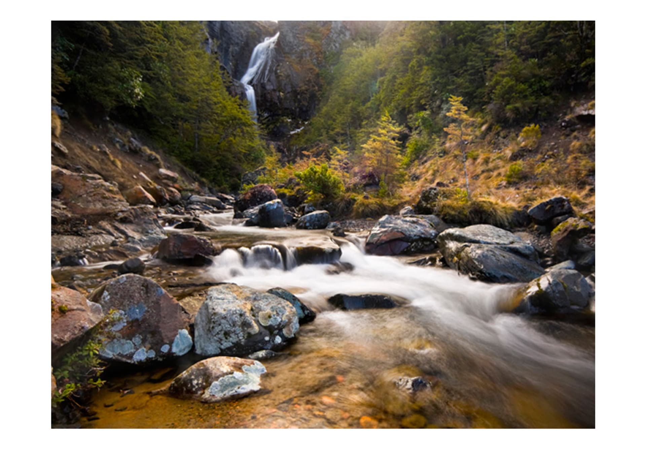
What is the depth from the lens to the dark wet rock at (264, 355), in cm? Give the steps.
Opposite edges: (248, 358), (277, 352)
Real span parallel to the image plane ~ 29.8 cm
Span in the image = sqrt((277 - 248)**2 + (358 - 352)**2) = 30 px
Focal length ~ 300 px
Depth = focal length * real span / span in the image = 300 * 29.8 / 30 = 298.0 cm
